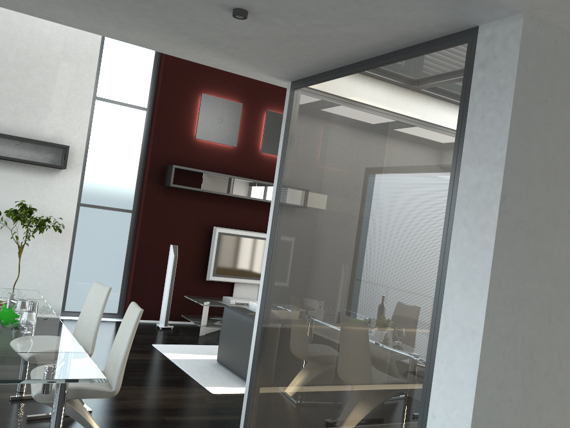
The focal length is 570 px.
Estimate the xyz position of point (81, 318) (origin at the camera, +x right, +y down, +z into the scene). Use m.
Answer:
(-1.64, 0.84, 4.58)

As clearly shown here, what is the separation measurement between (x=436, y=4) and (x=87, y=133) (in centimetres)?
608

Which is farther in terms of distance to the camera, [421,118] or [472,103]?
[421,118]

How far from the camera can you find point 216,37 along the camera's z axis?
346 centimetres

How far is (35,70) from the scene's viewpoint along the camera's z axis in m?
7.29

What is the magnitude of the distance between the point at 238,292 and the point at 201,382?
3291 mm

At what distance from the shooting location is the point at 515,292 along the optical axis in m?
2.60

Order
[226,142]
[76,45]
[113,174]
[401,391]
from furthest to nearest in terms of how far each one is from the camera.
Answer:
1. [226,142]
2. [113,174]
3. [76,45]
4. [401,391]

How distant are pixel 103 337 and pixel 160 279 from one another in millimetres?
1523

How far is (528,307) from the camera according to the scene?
265 centimetres

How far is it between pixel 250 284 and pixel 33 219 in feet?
11.4

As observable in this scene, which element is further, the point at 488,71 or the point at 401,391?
the point at 401,391

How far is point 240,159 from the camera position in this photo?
8.82 metres

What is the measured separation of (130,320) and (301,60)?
6.63 feet

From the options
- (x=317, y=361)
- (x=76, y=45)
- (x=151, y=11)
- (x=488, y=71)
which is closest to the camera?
(x=488, y=71)

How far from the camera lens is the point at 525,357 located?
2654 mm

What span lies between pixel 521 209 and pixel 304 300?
62.7 inches

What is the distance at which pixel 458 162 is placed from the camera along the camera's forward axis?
275 centimetres

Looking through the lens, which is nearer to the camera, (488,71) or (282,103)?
(488,71)

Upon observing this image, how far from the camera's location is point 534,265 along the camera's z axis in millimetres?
2657

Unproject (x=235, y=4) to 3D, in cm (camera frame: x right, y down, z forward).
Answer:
(-25, -107, 289)

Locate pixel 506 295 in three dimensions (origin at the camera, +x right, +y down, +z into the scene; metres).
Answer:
(0.99, 0.36, 2.57)

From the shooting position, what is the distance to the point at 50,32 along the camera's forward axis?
7.36m
